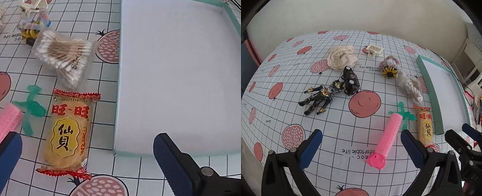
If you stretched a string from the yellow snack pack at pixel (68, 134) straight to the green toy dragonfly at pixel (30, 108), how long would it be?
6.0 cm or so.
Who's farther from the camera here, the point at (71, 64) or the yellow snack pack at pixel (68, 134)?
The more distant is the point at (71, 64).
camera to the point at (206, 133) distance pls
Its depth is about 19.1 cm.
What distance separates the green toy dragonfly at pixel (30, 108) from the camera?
18.7 cm, roughly.
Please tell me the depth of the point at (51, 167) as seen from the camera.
The point at (51, 167) sits about 15.3 cm away.
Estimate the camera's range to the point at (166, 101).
It's 20.7 cm away.
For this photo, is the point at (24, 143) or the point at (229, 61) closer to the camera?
The closer one is the point at (24, 143).
